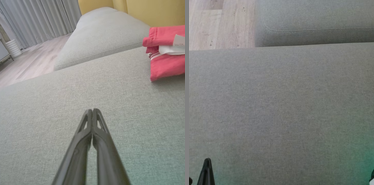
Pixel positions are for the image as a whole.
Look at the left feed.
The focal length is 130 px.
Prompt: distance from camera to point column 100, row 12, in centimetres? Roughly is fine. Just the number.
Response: 169

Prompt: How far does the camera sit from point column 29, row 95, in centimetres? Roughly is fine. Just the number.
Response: 33

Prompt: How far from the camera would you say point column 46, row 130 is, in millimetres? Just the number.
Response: 216

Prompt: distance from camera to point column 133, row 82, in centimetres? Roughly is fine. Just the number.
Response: 25

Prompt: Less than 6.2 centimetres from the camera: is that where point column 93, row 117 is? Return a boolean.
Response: False

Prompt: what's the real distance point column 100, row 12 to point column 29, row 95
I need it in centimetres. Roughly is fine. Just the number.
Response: 173

